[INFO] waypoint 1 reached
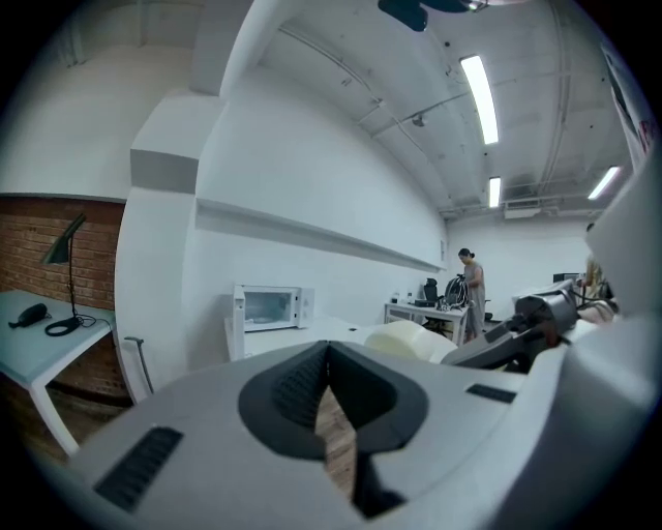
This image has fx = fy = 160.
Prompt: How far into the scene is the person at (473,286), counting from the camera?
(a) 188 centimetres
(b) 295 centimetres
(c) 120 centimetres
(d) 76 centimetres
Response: a

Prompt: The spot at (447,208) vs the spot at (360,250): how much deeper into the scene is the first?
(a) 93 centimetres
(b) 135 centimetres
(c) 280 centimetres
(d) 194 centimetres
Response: d

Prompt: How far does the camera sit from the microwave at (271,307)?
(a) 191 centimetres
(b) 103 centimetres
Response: b

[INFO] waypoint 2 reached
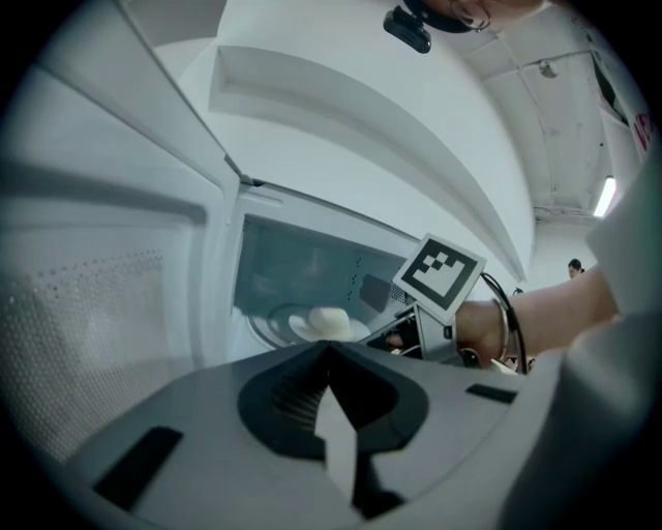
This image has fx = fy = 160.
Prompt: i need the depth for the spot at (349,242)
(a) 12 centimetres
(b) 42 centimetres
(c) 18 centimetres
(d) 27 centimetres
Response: c

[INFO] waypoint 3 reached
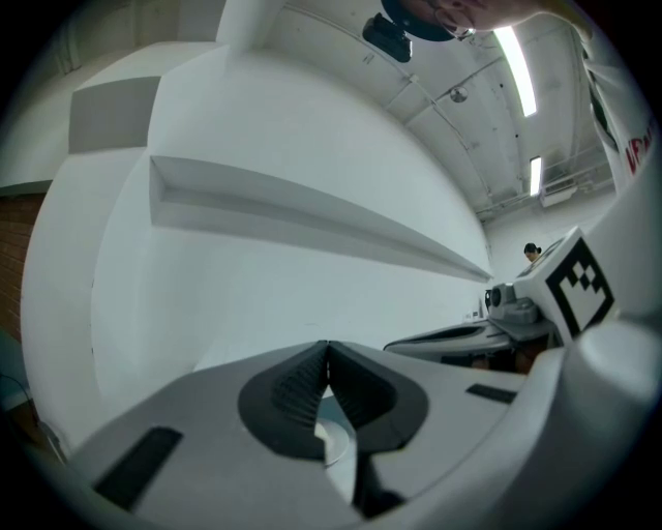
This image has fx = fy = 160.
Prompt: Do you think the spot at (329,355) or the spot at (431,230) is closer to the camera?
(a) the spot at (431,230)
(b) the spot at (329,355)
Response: b

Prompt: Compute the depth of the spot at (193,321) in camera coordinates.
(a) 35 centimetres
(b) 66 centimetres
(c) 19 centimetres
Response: a

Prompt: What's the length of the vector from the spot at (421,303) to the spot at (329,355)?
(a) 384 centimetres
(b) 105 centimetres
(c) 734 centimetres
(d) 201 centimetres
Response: b

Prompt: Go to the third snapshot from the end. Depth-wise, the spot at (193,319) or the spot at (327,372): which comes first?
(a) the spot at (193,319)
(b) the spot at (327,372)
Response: b

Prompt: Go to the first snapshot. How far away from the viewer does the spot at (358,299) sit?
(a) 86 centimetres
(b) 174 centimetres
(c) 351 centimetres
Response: b

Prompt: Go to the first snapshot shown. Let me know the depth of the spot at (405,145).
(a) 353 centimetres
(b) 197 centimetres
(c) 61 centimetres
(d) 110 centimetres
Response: b

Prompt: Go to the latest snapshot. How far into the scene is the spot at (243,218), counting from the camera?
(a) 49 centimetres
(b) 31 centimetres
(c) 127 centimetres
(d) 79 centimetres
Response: a

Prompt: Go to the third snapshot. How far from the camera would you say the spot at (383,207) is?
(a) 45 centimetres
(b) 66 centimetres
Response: b

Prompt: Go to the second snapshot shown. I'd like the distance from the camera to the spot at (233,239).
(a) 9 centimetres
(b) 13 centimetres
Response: b

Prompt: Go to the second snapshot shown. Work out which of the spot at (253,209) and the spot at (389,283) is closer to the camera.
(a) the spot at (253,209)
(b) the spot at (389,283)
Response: a

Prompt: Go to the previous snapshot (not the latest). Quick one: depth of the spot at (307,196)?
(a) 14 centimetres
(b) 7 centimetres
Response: a

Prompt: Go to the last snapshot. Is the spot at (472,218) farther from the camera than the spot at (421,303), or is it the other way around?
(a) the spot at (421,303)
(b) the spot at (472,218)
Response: b

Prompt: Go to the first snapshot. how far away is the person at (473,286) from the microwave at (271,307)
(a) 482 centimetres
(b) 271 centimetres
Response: b

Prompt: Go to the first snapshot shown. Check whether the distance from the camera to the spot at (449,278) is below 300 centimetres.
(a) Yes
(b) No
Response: b

